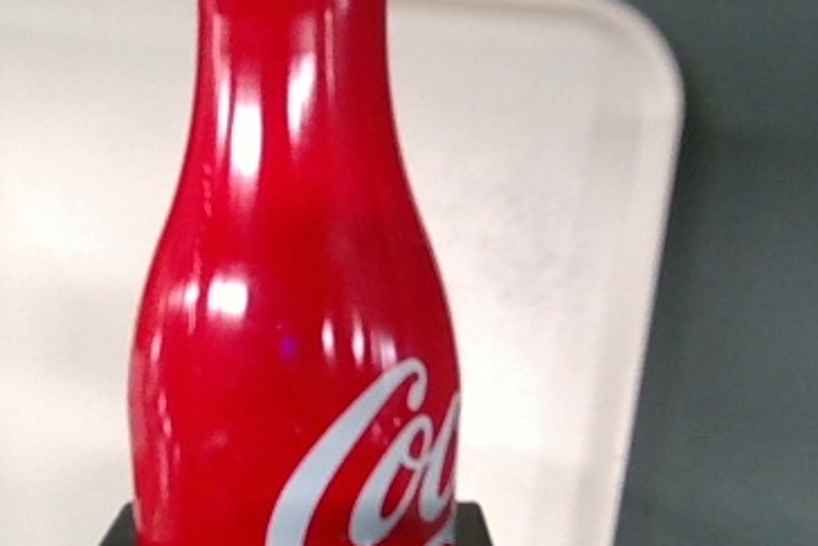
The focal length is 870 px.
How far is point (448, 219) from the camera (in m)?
0.273
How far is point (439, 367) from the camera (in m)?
0.116
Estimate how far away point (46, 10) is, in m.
0.306
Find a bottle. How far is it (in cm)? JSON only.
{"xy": [293, 365], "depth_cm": 10.5}
